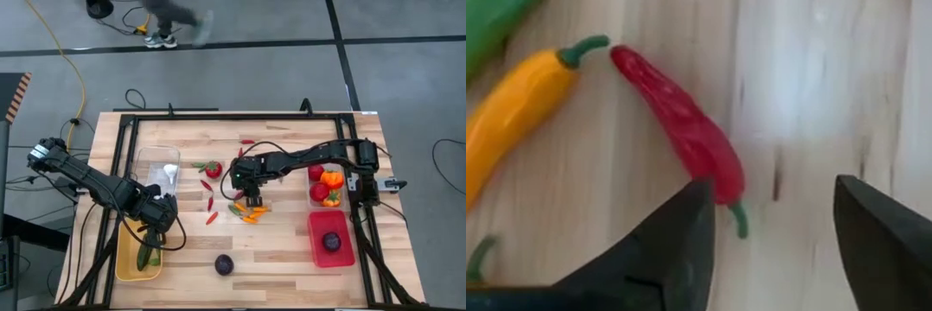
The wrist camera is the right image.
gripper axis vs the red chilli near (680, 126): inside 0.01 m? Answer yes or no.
no

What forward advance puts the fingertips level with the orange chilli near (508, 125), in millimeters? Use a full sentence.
Only counting the approach direction, the orange chilli near (508, 125) is forward of the fingertip plane by 12 mm.

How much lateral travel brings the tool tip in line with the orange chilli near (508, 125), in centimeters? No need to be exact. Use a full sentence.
The lateral shift required before the jaws line up with the orange chilli near (508, 125) is 7 cm to the left.

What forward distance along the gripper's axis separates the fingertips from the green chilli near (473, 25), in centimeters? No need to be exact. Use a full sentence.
Depth-wise, along the approach, the green chilli near (473, 25) lies in front of the fingers by 2 cm.

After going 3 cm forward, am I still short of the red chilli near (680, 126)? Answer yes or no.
no

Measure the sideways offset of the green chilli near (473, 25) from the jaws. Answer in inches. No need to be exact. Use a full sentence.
Laterally, the green chilli near (473, 25) lies away from the gripper tips by 3 in to the left.

